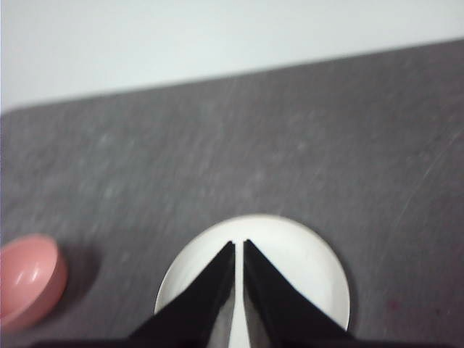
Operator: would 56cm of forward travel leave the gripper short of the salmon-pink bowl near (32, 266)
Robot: No.
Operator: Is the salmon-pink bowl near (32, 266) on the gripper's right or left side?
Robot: Left, judging by the image.
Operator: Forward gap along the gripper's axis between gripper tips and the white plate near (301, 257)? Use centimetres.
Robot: Looks like 20.6cm.
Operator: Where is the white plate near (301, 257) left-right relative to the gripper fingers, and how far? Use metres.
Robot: Best guess: 0.072m to the right.
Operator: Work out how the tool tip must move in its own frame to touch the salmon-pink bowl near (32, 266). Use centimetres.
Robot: It's 26.5cm to the left, 19.4cm down and 24.8cm forward in the gripper's frame.
